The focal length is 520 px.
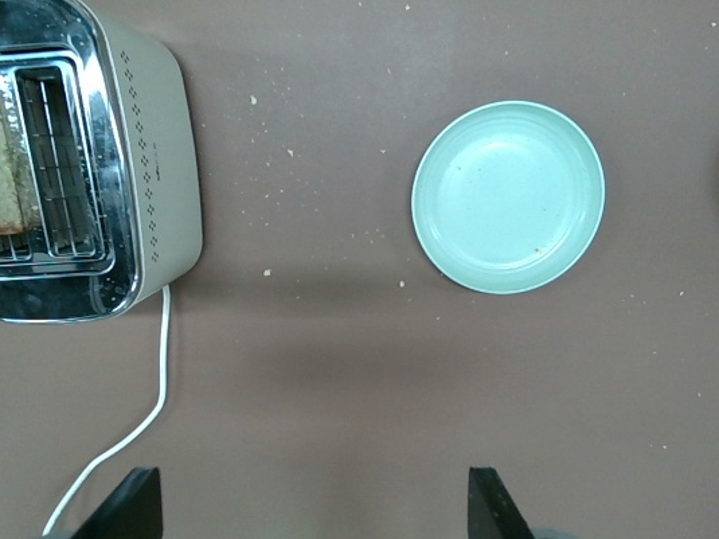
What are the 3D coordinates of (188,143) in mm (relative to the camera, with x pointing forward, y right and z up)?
(527, -173, 128)

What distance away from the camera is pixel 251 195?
56.7cm

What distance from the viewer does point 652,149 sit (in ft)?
1.808

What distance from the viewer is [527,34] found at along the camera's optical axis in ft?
1.733

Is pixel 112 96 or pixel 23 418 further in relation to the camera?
pixel 23 418

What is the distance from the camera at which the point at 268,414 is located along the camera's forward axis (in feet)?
2.050

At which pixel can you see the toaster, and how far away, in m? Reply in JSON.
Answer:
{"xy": [144, 156], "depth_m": 0.419}

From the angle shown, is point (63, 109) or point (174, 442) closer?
point (63, 109)

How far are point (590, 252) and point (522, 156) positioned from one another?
13.3 centimetres

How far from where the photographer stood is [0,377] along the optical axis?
62.0 cm

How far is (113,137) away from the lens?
0.379 m

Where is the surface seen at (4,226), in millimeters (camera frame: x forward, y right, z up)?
(371, -257, 31)

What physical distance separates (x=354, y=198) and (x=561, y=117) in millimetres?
224

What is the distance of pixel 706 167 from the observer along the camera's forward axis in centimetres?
55.4

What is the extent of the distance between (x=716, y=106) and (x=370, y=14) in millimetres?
368

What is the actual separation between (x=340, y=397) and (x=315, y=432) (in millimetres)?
57

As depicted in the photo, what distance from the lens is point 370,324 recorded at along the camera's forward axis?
1.960 feet

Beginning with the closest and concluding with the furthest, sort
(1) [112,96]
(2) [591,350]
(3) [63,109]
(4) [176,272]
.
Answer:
(1) [112,96] < (3) [63,109] < (4) [176,272] < (2) [591,350]
